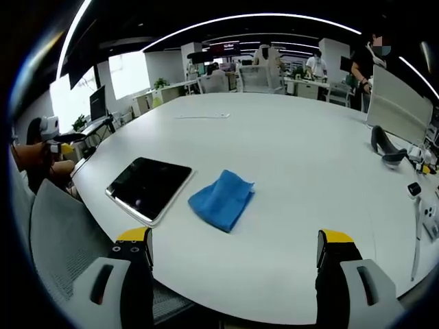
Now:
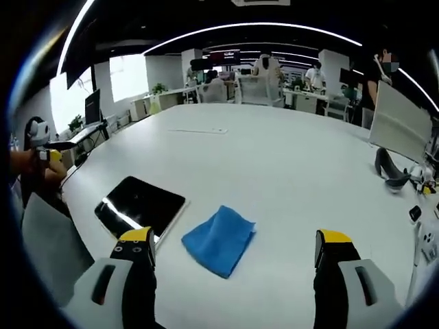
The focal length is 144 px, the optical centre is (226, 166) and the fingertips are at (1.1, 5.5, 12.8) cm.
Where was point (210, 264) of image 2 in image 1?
[212, 219]
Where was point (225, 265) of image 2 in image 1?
[226, 220]
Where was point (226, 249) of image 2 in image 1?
[227, 206]
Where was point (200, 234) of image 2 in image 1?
[205, 194]
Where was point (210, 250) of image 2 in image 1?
[213, 208]
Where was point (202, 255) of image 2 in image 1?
[205, 212]
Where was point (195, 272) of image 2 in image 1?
[198, 230]
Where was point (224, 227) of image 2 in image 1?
[226, 187]
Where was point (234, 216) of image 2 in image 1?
[235, 179]
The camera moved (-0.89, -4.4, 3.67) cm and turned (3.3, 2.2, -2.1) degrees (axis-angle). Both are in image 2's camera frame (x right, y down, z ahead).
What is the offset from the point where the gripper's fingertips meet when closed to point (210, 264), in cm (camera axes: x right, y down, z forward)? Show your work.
In image 1: (212, 219)
Lens distortion: too large to triangulate
Depth by eye ≈ 16.6 cm
Right of the camera ≈ -2.3 cm
Down from the camera ≈ 13.6 cm
Offset = (right, down, depth) - fingertips = (-2.3, 13.6, 16.6) - (1.1, 5.5, 12.8) = (-3.4, 8.1, 3.8) cm
Between the fingers? no
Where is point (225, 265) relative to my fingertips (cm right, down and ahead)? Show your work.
In image 1: (226, 220)
Lens distortion: too large to triangulate
Depth by eye ≈ 16.5 cm
Right of the camera ≈ -0.2 cm
Down from the camera ≈ 13.7 cm
Offset = (right, down, depth) - fingertips = (-0.2, 13.7, 16.5) - (1.1, 5.5, 12.8) = (-1.3, 8.2, 3.7) cm
Between the fingers? no
